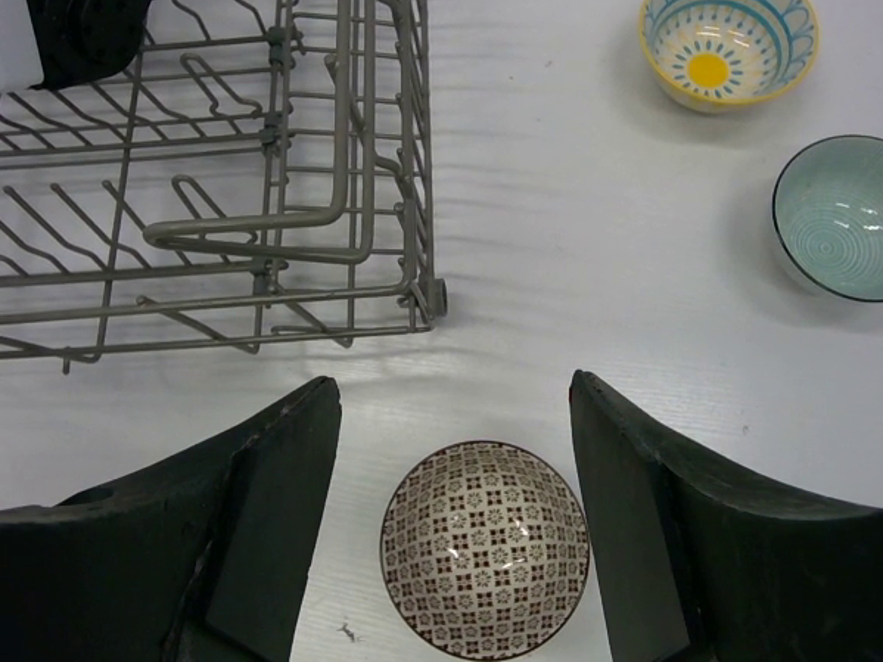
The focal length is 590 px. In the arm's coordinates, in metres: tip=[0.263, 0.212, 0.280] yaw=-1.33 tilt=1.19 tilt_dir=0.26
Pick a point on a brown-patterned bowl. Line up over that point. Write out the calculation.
Brown-patterned bowl: at (482, 543)
Where the gripper would land: (490, 450)
Error right in the image ≈ -0.008 m
Error up in the image ≈ -0.054 m
Image right, in the arm's axes = (cos(yaw), sin(yaw)) = (cos(-1.33), sin(-1.33)) = (0.238, -0.971)
Image up, in the arm's axes = (-sin(yaw), cos(yaw)) = (0.971, 0.238)
Move = error right × image right + error up × image up = -0.008 × (0.238, -0.971) + (-0.054) × (0.971, 0.238) = (-0.054, -0.005) m
New position = tip + move = (0.263, 0.212) + (-0.054, -0.005) = (0.209, 0.207) m
Distance to move = √((-0.054)² + (-0.005)²) = 0.054 m
Lined up to begin with (within 0.02 m)? 0.054 ≥ 0.02, so no
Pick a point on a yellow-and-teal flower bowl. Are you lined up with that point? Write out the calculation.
Yellow-and-teal flower bowl: at (728, 28)
Where the gripper would land: (490, 450)
Error right in the image ≈ 0.190 m
Error up in the image ≈ 0.313 m
Image right, in the arm's axes = (cos(yaw), sin(yaw)) = (cos(-1.33), sin(-1.33)) = (0.238, -0.971)
Image up, in the arm's axes = (-sin(yaw), cos(yaw)) = (0.971, 0.238)
Move = error right × image right + error up × image up = 0.190 × (0.238, -0.971) + 0.313 × (0.971, 0.238) = (0.349, -0.110) m
New position = tip + move = (0.263, 0.212) + (0.349, -0.110) = (0.612, 0.102) m
Distance to move = √(0.349² + (-0.110)²) = 0.366 m
Lined up (within 0.02 m)? 0.366 ≥ 0.02, so no
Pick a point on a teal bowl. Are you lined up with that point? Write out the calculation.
Teal bowl: at (857, 201)
Where the gripper would land: (490, 450)
Error right in the image ≈ 0.255 m
Error up in the image ≈ 0.163 m
Image right, in the arm's axes = (cos(yaw), sin(yaw)) = (cos(-1.33), sin(-1.33)) = (0.238, -0.971)
Image up, in the arm's axes = (-sin(yaw), cos(yaw)) = (0.971, 0.238)
Move = error right × image right + error up × image up = 0.255 × (0.238, -0.971) + 0.163 × (0.971, 0.238) = (0.219, -0.209) m
New position = tip + move = (0.263, 0.212) + (0.219, -0.209) = (0.482, 0.003) m
Distance to move = √(0.219² + (-0.209)²) = 0.303 m
Lined up (within 0.02 m)? 0.303 ≥ 0.02, so no
